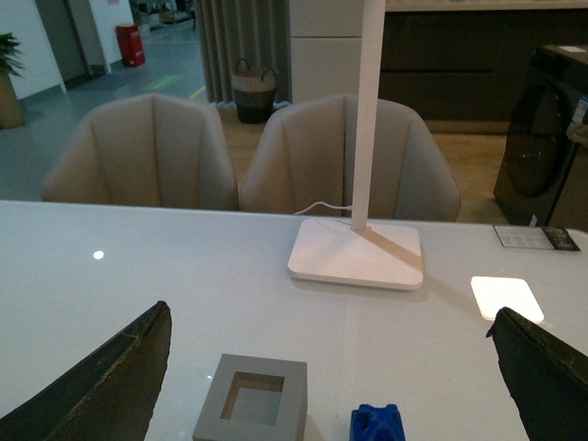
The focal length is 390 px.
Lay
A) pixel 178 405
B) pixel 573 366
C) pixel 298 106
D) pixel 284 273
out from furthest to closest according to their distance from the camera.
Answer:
pixel 298 106 > pixel 284 273 > pixel 178 405 > pixel 573 366

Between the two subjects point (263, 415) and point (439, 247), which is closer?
point (263, 415)

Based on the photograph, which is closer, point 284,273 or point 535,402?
point 535,402

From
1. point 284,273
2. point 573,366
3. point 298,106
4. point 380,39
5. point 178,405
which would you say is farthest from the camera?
point 298,106

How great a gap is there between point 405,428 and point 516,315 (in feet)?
1.286

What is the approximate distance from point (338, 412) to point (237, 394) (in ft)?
0.411

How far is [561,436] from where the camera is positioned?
75 mm

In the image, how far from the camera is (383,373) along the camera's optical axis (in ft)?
1.583

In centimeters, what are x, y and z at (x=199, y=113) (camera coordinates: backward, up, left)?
(-96.6, 26.1, 23.1)

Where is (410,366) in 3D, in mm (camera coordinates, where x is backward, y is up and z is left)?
(-492, -187, -148)

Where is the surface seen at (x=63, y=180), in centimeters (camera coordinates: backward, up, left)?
(-92.9, 9.4, 54.4)

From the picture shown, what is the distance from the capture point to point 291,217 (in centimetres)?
82.0

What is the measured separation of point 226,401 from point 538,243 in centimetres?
62.4

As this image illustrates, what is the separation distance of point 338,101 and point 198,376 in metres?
0.703

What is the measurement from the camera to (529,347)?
0.272ft

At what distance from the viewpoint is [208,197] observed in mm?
961

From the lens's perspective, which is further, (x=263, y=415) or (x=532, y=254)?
(x=532, y=254)

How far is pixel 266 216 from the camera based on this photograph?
0.828 metres

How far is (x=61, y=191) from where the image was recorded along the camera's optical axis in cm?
92.4

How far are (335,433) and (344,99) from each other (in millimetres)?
751

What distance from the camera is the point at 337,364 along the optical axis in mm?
496

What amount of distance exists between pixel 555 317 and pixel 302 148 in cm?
60.5

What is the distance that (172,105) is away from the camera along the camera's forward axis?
38.89 inches
